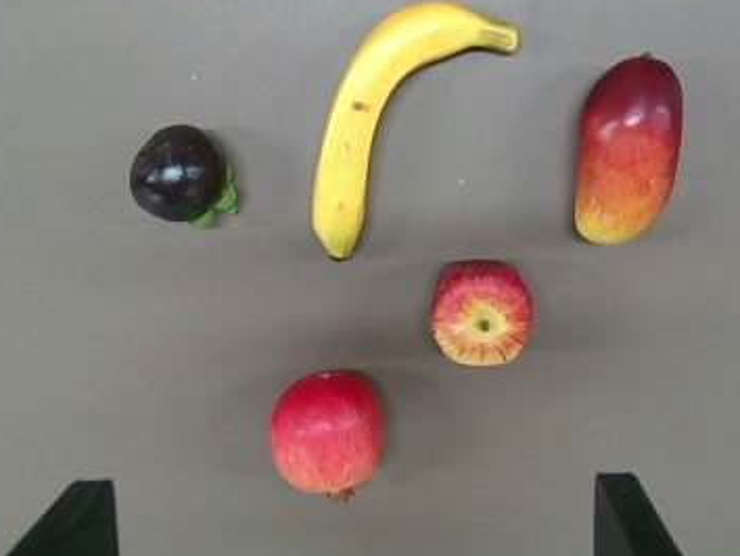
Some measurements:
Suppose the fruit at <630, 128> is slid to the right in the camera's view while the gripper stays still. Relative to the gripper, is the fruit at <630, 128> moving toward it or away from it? Away from it.
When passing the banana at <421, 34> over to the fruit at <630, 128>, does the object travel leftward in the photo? No.
